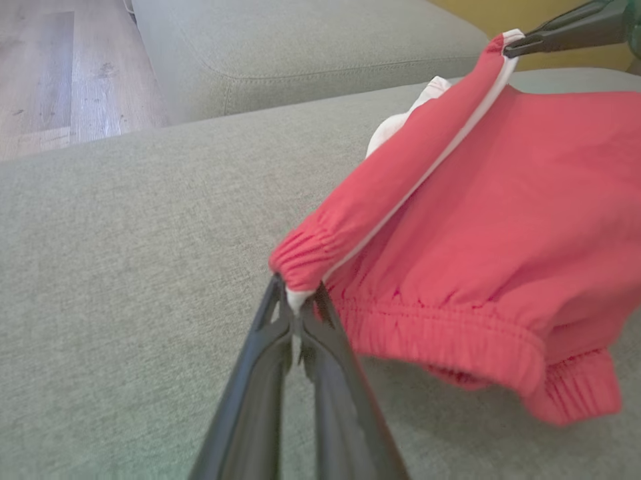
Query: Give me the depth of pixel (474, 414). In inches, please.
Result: 4.8 inches
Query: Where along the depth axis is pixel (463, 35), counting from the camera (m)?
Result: 0.580 metres
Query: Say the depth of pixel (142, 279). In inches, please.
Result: 5.6 inches
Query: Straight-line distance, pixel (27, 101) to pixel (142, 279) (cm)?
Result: 122.9 centimetres
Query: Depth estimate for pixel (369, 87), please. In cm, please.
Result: 48.7 centimetres
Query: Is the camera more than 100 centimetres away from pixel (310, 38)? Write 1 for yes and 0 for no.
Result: 0
